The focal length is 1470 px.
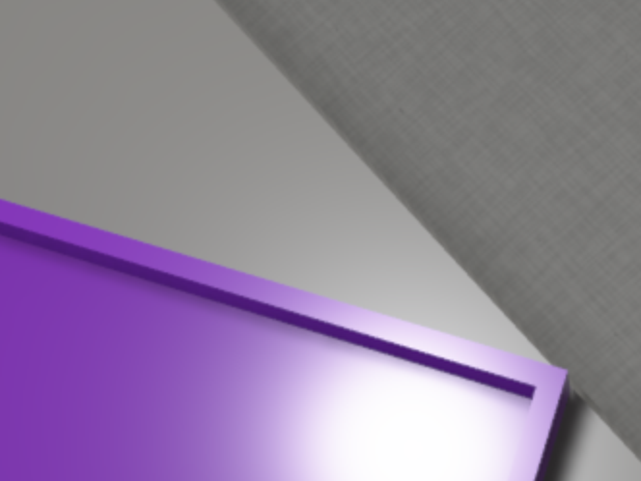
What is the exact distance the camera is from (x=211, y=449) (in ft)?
1.411

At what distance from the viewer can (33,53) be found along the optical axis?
0.480 meters

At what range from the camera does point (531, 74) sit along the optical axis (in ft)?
3.833

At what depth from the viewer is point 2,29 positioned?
48.4 cm

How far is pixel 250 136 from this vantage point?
0.457 meters
